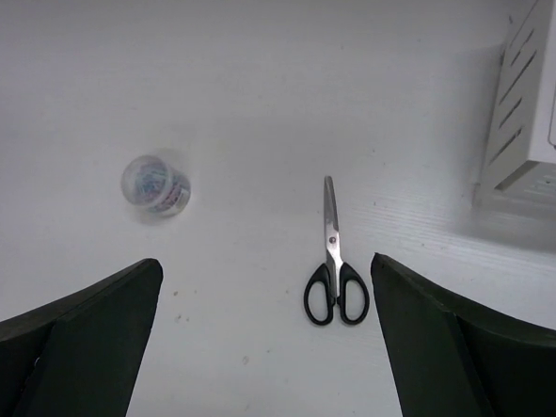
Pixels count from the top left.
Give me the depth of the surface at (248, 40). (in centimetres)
About 47.9 cm.
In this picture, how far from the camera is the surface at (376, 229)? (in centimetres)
About 38.5 cm.
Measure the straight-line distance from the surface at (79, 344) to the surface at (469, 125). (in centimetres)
About 40.9 cm.
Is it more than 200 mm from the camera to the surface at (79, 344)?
No.
